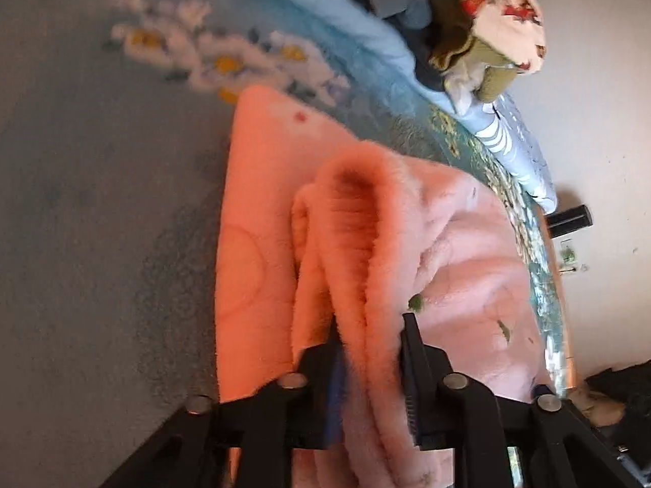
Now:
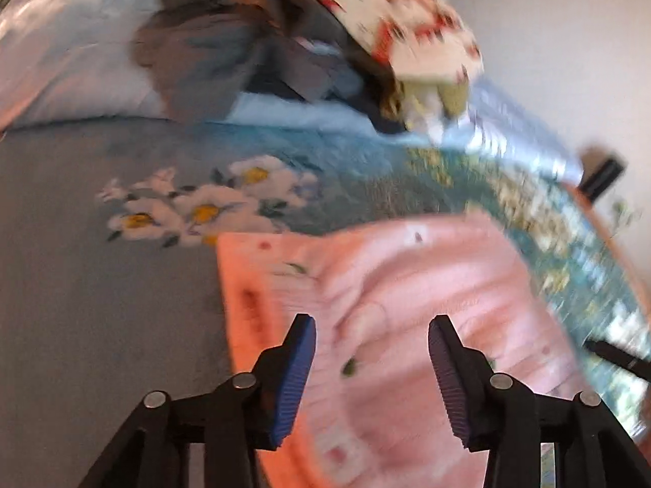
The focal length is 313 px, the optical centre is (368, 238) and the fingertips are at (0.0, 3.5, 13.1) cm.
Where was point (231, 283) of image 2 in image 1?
[250, 147]
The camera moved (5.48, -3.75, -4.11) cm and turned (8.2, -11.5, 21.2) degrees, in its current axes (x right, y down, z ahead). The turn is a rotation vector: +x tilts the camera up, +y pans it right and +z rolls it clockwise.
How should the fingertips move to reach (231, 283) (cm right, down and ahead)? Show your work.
Same point in image 1: (250, 147)
Lens distortion: small
Without the rotation = (250, 147) rotated by (-8.2, 11.5, -21.2) degrees = (303, 230)
Disparity in x = 303 - 231 = 72 px
Pixels from centre = 303 - 368 = -65 px
Depth = (focal length * move right - pixels from centre * move ahead) / disparity = (313 * 5.48 - (-65) * (-4.11)) / 72 = (1715.24 - 267.15) / 72 = 1448.09 / 72 = 20.1 cm
Right of the camera ≈ -9.5 cm
Down from the camera ≈ 3.1 cm
From the fingertips = (right, down, depth) - fingertips = (-9.5, 3.1, 20.1) - (0.0, 3.5, 13.1) = (-9.5, -0.4, 7.0) cm
Between the fingers? no
